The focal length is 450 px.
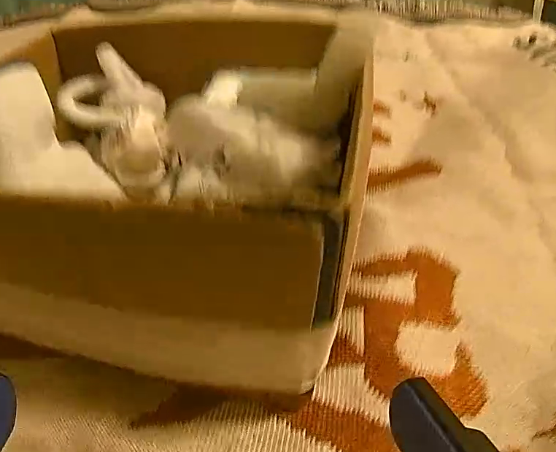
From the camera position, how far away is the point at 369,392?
0.622 ft

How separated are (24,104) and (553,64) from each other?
0.42m

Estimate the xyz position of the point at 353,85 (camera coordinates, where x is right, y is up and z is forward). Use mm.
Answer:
(35, 63, 195)

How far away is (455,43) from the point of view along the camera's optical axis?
46.9 centimetres

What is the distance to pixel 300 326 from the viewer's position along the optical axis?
0.466 feet

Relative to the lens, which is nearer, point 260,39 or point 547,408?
point 547,408

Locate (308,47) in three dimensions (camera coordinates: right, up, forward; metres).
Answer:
(0.021, 0.108, 0.260)

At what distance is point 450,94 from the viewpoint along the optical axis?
38.1 centimetres

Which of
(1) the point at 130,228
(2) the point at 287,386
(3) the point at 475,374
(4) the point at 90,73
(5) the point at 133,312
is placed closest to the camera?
(1) the point at 130,228

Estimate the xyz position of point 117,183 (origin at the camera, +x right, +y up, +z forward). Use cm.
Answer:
(-8.9, 2.4, 23.8)

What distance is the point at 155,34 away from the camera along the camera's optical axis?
267 mm

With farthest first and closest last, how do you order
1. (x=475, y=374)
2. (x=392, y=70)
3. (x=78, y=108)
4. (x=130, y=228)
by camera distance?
(x=392, y=70) > (x=78, y=108) > (x=475, y=374) > (x=130, y=228)

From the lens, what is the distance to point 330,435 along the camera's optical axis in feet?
0.57

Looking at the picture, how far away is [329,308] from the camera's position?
0.14m

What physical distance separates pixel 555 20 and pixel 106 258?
2.21m

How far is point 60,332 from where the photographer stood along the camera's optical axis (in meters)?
0.17

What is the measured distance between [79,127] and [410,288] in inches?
8.18

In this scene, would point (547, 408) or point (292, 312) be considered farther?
point (547, 408)

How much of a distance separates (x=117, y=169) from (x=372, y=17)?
1.475ft

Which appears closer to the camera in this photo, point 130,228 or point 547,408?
point 130,228

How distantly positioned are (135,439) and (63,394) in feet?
0.14

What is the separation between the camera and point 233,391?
6.96 inches

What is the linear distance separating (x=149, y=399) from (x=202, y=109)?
14.0cm
